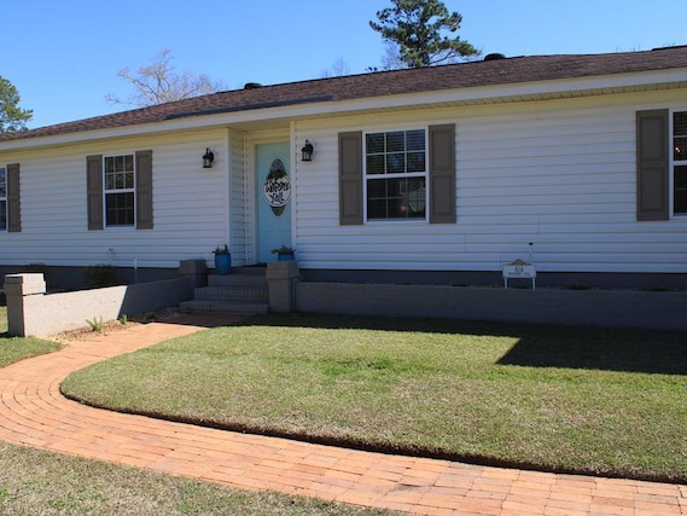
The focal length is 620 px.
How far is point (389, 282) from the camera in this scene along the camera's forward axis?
10092 millimetres

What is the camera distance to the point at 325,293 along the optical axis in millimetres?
9433

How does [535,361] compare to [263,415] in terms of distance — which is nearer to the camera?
[263,415]

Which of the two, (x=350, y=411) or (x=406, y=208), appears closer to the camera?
(x=350, y=411)

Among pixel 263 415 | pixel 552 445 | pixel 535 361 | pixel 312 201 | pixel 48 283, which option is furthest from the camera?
pixel 48 283

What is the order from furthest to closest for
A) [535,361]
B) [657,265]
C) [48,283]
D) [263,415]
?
[48,283] → [657,265] → [535,361] → [263,415]

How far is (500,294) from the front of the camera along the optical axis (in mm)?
8359

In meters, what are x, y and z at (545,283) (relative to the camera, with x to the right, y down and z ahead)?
(3.02, 0.38, 9.31)

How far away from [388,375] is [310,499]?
2443 mm

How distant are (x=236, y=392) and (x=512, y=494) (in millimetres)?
2658

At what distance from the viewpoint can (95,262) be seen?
1254 centimetres

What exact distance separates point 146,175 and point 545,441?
9808mm

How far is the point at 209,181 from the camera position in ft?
37.6

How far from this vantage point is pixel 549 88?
8691mm

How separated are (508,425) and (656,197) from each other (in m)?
5.72

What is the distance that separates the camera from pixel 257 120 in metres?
10.7

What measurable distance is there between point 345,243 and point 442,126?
2474mm

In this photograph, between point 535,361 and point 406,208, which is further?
point 406,208

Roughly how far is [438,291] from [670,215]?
3.36 m

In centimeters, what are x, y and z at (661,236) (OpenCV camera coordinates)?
(444, -30, 872)

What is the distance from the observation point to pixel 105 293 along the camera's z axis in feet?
30.1

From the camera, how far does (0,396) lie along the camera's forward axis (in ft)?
18.0

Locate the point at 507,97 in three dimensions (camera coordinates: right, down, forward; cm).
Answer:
(239, -234, 902)
